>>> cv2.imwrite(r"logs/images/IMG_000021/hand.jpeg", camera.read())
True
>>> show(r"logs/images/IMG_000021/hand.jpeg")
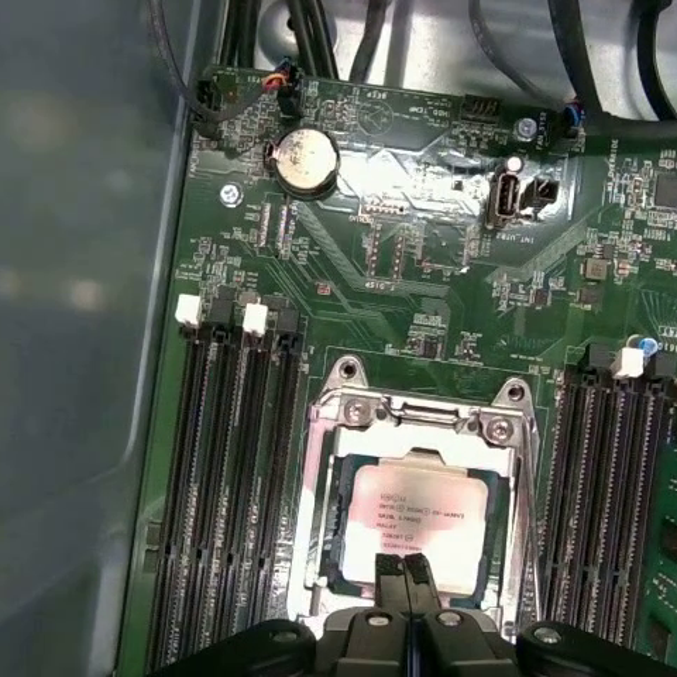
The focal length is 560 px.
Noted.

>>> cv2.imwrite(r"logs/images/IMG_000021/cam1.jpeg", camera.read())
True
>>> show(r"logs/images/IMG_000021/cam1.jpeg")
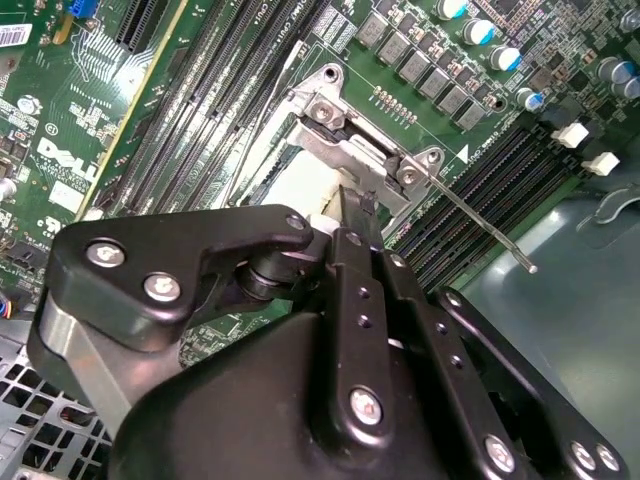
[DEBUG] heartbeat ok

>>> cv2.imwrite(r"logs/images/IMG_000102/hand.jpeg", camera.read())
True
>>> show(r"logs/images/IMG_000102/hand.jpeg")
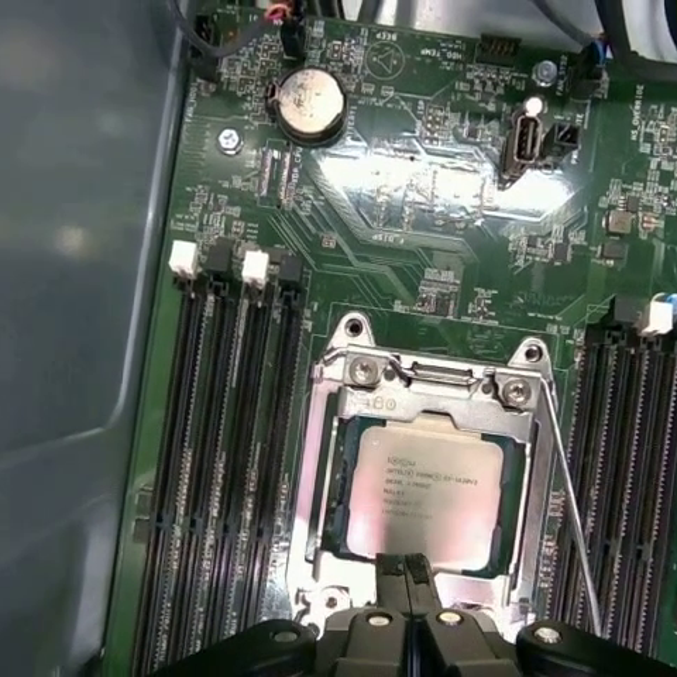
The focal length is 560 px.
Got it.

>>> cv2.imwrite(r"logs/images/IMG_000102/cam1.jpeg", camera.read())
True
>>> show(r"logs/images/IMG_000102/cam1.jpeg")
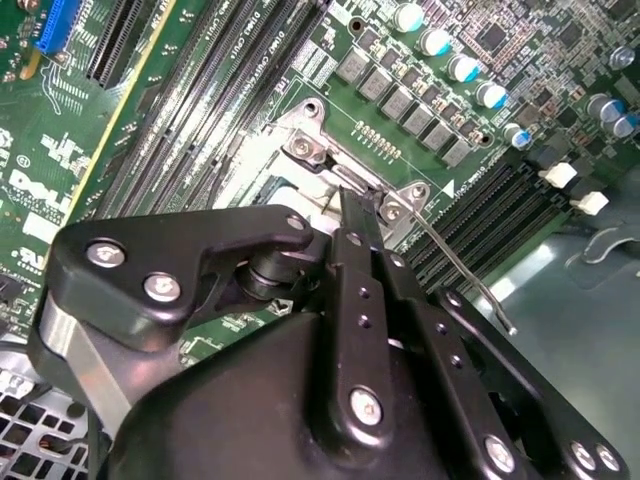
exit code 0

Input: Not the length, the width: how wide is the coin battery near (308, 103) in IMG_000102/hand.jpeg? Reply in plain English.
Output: In reality, the coin battery near (308, 103) in IMG_000102/hand.jpeg is 0.022 m wide.
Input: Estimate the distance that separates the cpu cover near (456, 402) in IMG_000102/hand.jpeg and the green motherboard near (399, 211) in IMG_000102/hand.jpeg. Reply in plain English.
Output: A string stretched from the cpu cover near (456, 402) in IMG_000102/hand.jpeg to the green motherboard near (399, 211) in IMG_000102/hand.jpeg would measure 0.062 m.
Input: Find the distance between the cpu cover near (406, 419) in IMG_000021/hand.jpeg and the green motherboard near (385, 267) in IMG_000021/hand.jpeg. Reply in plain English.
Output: Measured point to point, the cpu cover near (406, 419) in IMG_000021/hand.jpeg and the green motherboard near (385, 267) in IMG_000021/hand.jpeg are 0.050 m apart.
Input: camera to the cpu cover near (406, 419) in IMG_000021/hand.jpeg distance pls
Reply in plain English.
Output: The estimated depth of the cpu cover near (406, 419) in IMG_000021/hand.jpeg from the camera is 0.179 m.
